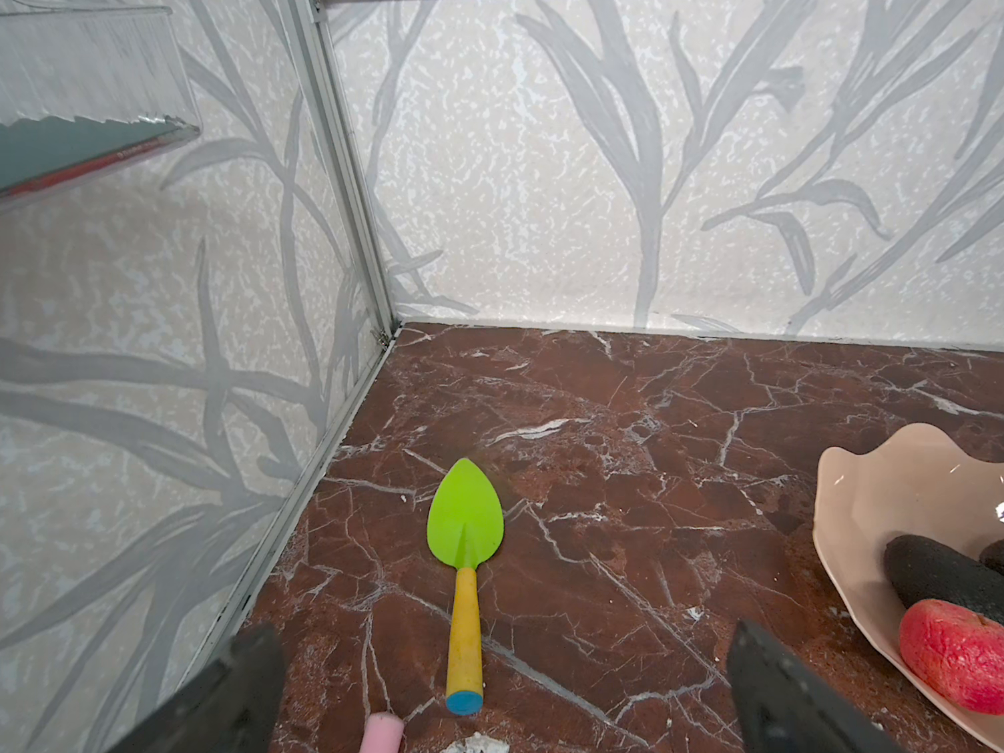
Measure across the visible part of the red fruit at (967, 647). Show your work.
Real size ~ 5.2 cm
Edges: (944, 696), (983, 616)
Size in the image = sqrt((983 - 944)**2 + (696 - 616)**2) = 89 px
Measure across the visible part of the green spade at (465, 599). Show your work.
Real size ~ 21.0 cm
Edges: (465, 458), (465, 714)
Size in the image = 714 - 458 = 256 px
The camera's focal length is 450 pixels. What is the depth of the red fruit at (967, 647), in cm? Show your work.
Depth = focal length * real size / size in the image = 450 * 5.2 / 89 = 26.3 cm
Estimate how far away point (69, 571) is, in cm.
30.7
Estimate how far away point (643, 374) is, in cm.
56.5
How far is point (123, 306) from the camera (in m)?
0.333
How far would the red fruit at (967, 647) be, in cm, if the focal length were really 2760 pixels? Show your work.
Depth = focal length * real size / size in the image = 2760 * 5.2 / 89 = 161.3 cm
